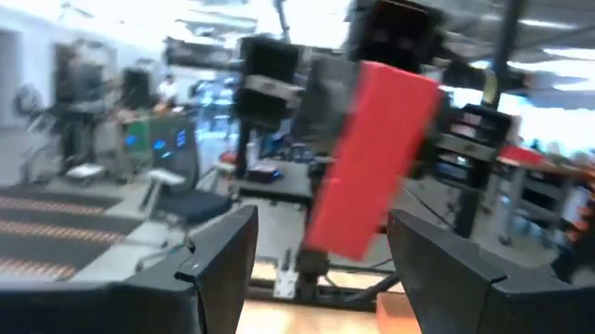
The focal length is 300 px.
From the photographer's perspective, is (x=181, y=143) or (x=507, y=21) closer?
(x=507, y=21)

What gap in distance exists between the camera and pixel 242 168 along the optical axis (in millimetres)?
1310

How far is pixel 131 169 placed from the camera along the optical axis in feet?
12.967

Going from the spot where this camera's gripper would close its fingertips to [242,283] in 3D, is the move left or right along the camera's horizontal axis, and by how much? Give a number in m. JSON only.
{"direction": "left", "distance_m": 0.026}

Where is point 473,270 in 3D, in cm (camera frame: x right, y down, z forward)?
(3.7, 2.2, 6.4)

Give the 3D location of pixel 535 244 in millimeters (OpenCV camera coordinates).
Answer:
(2654, 840, 3347)

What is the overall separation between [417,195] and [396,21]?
478.7 cm

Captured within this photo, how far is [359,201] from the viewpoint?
0.137 m

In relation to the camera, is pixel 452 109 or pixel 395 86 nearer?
pixel 395 86

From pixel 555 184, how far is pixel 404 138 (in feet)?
13.679

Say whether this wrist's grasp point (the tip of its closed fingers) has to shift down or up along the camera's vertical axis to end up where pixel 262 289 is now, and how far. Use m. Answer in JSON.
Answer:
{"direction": "down", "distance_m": 0.294}

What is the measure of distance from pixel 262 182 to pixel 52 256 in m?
1.914

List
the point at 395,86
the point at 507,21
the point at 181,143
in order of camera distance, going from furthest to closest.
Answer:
the point at 181,143
the point at 507,21
the point at 395,86

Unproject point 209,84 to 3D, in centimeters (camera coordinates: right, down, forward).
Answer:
(-138.5, -130.6, 460.7)

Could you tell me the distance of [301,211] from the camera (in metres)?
3.596

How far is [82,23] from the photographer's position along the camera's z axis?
409.7cm

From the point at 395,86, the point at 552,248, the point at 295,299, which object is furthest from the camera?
the point at 552,248

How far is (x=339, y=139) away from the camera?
0.142m

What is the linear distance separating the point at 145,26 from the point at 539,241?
5835mm

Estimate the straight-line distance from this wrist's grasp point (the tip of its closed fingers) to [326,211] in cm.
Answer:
3.2

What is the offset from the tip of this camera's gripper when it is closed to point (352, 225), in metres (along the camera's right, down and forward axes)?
(0.015, 0.007, 0.032)

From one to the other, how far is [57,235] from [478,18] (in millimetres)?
4917

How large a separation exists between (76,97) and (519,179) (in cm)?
517.4

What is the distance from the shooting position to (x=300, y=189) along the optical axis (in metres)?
1.262

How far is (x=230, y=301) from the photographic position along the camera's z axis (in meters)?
0.073

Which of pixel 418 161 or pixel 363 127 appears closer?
pixel 363 127

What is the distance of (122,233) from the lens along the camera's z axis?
2586 millimetres
